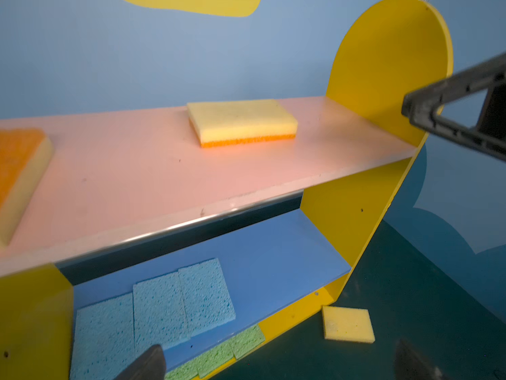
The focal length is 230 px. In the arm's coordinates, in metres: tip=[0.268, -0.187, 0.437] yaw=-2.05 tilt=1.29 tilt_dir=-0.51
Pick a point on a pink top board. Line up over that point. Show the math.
Pink top board: at (131, 180)
Spot straight below the gripper: (269, 371)
Error right in the image ≈ -0.117 m
Error up in the image ≈ 0.126 m
Image right, in the arm's axes = (cos(yaw), sin(yaw)) = (cos(-2.05), sin(-2.05)) = (-0.461, -0.887)
Image up, in the arm's axes = (-sin(yaw), cos(yaw)) = (0.887, -0.461)
Move = error right × image right + error up × image up = -0.117 × (-0.461, -0.887) + 0.126 × (0.887, -0.461) = (0.166, 0.046) m
New position = tip + move = (0.268, -0.187) + (0.166, 0.046) = (0.434, -0.141) m
Length of the move = √(0.166² + 0.046²) = 0.172 m
Already lined up (within 0.02 m)? 0.172 ≥ 0.02, so no
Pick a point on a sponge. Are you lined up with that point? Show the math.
Sponge: at (238, 121)
Spot straight below the gripper: (269, 371)
Error right in the image ≈ -0.041 m
Error up in the image ≈ 0.215 m
Image right, in the arm's axes = (cos(yaw), sin(yaw)) = (cos(-2.05), sin(-2.05)) = (-0.461, -0.887)
Image up, in the arm's axes = (-sin(yaw), cos(yaw)) = (0.887, -0.461)
Move = error right × image right + error up × image up = -0.041 × (-0.461, -0.887) + 0.215 × (0.887, -0.461) = (0.210, -0.063) m
New position = tip + move = (0.268, -0.187) + (0.210, -0.063) = (0.478, -0.250) m
Length of the move = √(0.210² + (-0.063)²) = 0.219 m
Lined up (within 0.02 m)? 0.219 ≥ 0.02, so no
